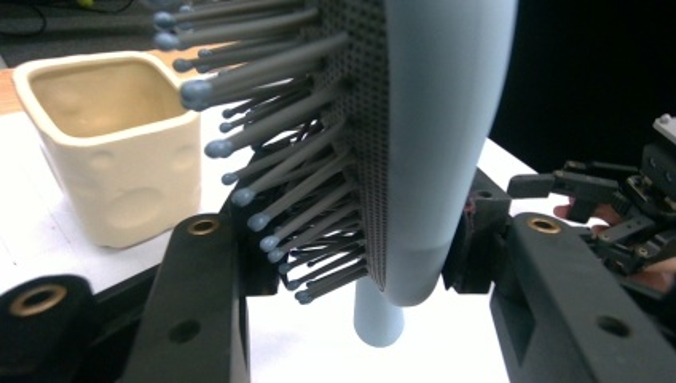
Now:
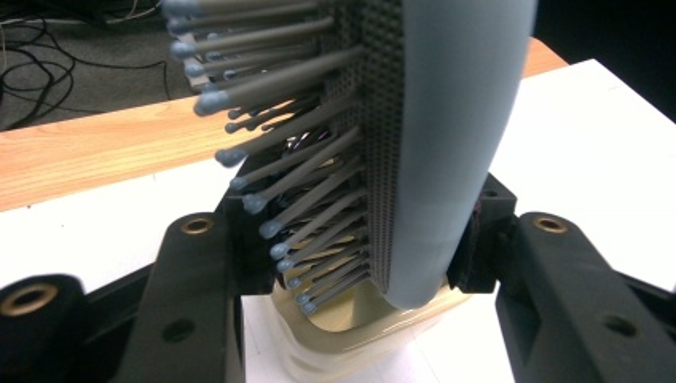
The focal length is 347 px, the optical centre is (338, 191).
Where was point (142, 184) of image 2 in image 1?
out of view
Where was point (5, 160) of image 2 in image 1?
out of view
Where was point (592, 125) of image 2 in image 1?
hidden
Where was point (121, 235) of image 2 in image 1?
out of view
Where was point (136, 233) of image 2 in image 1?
out of view
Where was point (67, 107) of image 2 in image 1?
out of view
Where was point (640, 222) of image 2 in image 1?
hidden
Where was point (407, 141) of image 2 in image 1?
on the gripper
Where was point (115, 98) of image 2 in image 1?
out of view
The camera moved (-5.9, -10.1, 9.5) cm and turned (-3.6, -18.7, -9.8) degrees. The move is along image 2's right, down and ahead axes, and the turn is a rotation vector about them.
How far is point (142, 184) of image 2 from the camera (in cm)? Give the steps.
In image 1: out of view, so can't triangulate
Estimated depth ≈ 25.5 cm
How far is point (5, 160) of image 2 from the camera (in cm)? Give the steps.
In image 1: out of view, so can't triangulate
Estimated depth ≈ 27.2 cm
